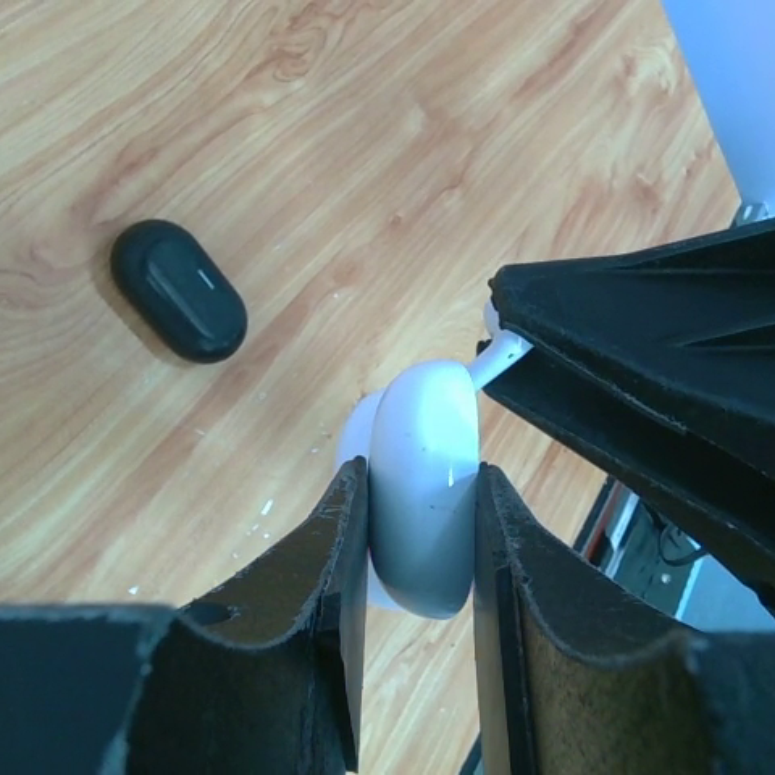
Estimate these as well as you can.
[request] would the black oval case be more than 2.5 centimetres across
[reply] Yes.
[request] please estimate depth for the black oval case
Tell me briefly.
[reply] That's 28.9 centimetres.
[request] How long is the black oval case, measured along its longest visible side? Tell me briefly.
[reply] I'd guess 6.5 centimetres.
